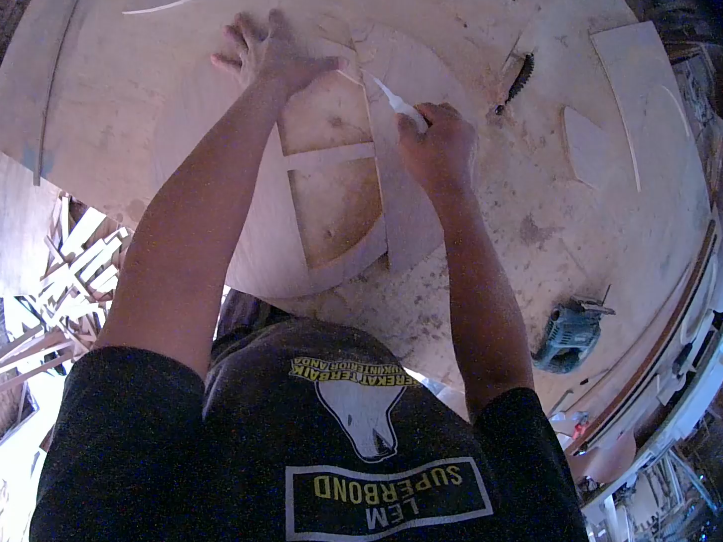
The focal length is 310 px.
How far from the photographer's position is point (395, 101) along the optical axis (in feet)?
1.18

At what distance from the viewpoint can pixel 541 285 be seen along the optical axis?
1.890ft

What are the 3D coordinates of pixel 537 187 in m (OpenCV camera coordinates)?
(0.331, -0.155, 0.490)

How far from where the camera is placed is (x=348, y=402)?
237 mm

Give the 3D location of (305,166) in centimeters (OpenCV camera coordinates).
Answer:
(-7.8, -15.4, 42.6)

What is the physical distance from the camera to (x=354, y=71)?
370 millimetres

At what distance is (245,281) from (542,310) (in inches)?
24.00

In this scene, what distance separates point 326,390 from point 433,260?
33.1 centimetres

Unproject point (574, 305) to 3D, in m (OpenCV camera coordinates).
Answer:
(0.481, 0.070, 0.564)

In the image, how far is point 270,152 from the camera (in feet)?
1.32

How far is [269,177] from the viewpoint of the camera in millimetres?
415

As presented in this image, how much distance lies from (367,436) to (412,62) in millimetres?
470

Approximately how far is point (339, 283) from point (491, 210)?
0.29 m

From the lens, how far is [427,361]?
60.0cm

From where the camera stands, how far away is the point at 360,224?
18.51 inches

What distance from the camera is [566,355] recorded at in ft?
1.98
